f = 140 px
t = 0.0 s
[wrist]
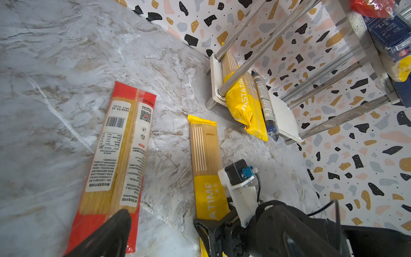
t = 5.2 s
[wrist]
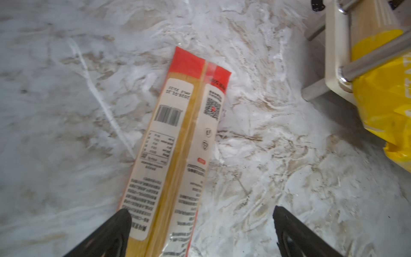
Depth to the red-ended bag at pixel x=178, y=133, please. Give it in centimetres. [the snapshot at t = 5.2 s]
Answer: 16.3 cm
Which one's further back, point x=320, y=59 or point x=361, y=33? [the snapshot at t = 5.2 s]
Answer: Point x=320, y=59
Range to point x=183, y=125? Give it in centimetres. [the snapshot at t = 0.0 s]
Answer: 38.2 cm
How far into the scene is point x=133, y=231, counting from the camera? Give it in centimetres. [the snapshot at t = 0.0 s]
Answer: 21.9 cm
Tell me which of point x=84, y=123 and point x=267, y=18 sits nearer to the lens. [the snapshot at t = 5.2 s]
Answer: Point x=84, y=123
